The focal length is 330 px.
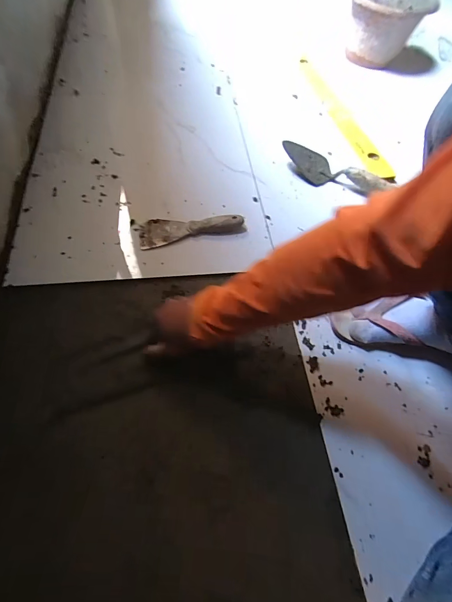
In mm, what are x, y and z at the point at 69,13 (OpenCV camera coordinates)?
(-534, -978, 1071)

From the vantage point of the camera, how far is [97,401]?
0.45m

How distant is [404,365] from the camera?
1.757 ft

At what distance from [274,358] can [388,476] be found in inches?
8.47

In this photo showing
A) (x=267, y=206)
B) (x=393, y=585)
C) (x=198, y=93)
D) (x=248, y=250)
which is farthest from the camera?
(x=198, y=93)

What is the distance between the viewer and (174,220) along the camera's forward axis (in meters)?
0.64

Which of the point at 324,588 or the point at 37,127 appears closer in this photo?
the point at 324,588

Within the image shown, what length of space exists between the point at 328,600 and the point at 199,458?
0.698ft

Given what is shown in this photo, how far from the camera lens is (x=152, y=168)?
0.72 m

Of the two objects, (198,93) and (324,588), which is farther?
(198,93)

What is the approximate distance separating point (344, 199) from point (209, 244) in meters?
0.33

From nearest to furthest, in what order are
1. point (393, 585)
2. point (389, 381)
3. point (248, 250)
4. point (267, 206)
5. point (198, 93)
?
point (393, 585) → point (389, 381) → point (248, 250) → point (267, 206) → point (198, 93)

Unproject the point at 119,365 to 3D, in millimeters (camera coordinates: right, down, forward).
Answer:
(-161, 97, 485)

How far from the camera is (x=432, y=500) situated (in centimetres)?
44.2

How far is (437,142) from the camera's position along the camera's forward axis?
0.30m

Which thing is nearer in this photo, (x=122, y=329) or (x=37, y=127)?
(x=122, y=329)

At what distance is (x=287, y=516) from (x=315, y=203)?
1.895 ft

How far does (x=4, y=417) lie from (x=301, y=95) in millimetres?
1030

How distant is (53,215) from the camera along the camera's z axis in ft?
2.05

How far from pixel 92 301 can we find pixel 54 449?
0.751 ft

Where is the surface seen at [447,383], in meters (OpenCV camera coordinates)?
(0.345, 0.129, 0.528)

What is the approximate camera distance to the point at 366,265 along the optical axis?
290mm

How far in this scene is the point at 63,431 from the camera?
0.42 metres
